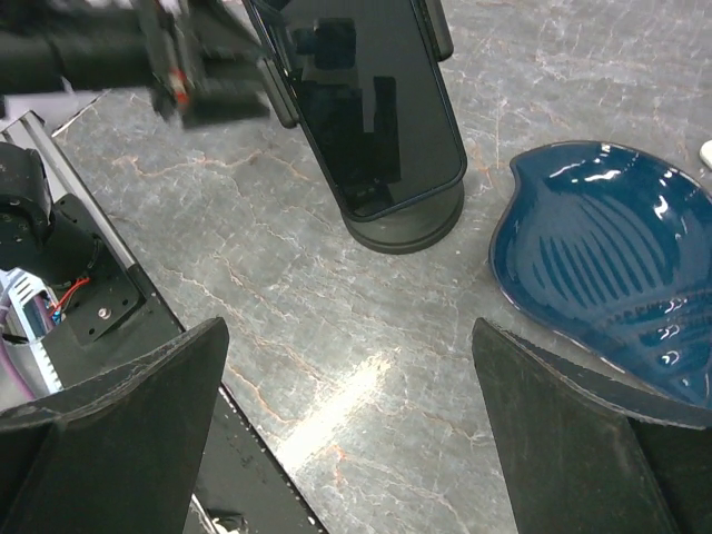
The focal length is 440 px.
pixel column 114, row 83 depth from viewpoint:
12.0 in
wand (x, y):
not visible
